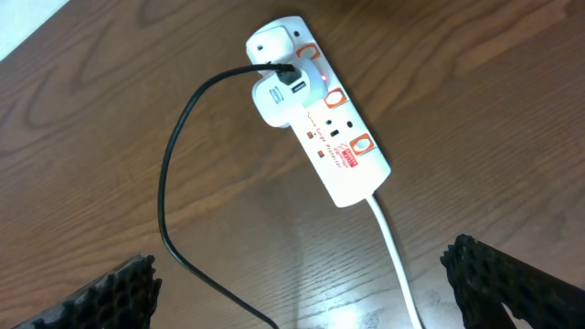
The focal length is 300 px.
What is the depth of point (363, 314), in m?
0.322
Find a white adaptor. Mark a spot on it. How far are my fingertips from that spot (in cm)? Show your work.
Where the fingertips would meet: pixel (289, 272), depth ≈ 9.5 cm
White adaptor: pixel (302, 99), depth ≈ 27.1 cm
Forward = object depth − fingertip depth = 27.1 − 9.5 = 17.6 cm
Right of the fingertips ≈ 1.1 cm
Down from the fingertips ≈ -9.3 cm
Straight-line distance = √(forward² + right² + down²) = √(17.6² + 1.1² + (-9.3)²) = 19.9 cm
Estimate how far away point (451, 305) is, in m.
0.083
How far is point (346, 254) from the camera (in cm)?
32.4
